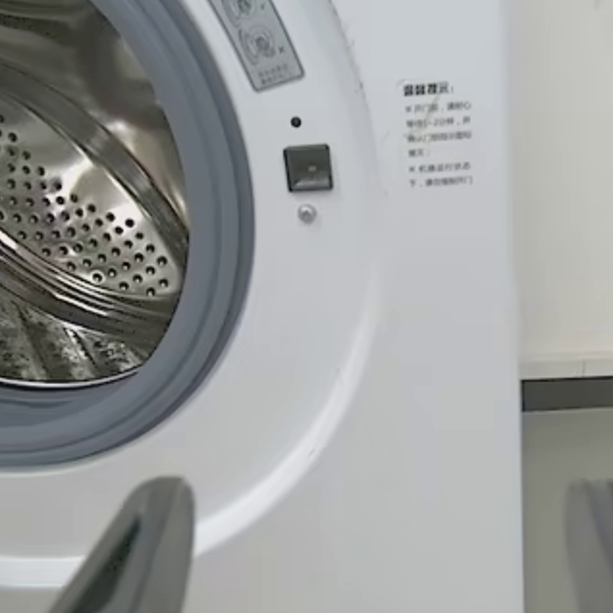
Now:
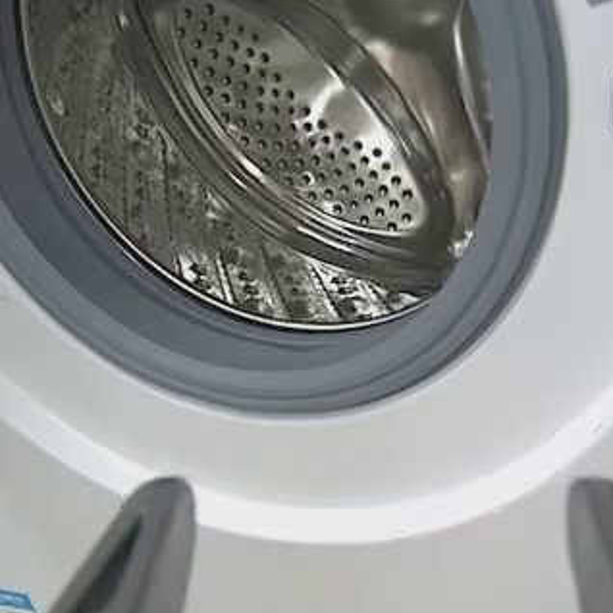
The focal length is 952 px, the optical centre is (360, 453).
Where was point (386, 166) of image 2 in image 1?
[139, 236]
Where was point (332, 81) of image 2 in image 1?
[80, 159]
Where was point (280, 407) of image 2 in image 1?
[26, 460]
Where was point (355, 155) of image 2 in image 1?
[109, 226]
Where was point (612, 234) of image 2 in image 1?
[301, 284]
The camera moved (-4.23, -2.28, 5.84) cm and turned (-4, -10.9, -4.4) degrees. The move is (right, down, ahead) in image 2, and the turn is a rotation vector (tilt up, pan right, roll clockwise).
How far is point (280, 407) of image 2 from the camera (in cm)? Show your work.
Same point in image 1: (26, 460)
Lens distortion: small
Corrected for the turn = (26, 460) rotated by (4, 10.9, 4.4) degrees = (221, 377)
Parallax in x = 221 − 280 = -59 px
Pixels from centre = 221 − 360 = -139 px
Depth = (focal length × move right − pixels from centre × move ahead) ÷ parallax = (952 × (-4.23) − (-139) × 5.84) ÷ (-59) = (-4026.96 − (-811.76)) ÷ (-59) = -3215.2 ÷ (-59) = 54.5 cm
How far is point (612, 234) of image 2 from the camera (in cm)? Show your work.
Same point in image 1: (301, 284)
Lens distortion: small
Corrected for the turn = (301, 284) rotated by (4, 10.9, 4.4) degrees = (499, 216)
Parallax in x = 499 − 612 = -113 px
Pixels from centre = 499 − 360 = 139 px
Depth = (focal length × move right − pixels from centre × move ahead) ÷ parallax = (952 × (-4.23) − 139 × 5.84) ÷ (-113) = (-4026.96 − 811.76) ÷ (-113) = -4838.72 ÷ (-113) = 42.8 cm
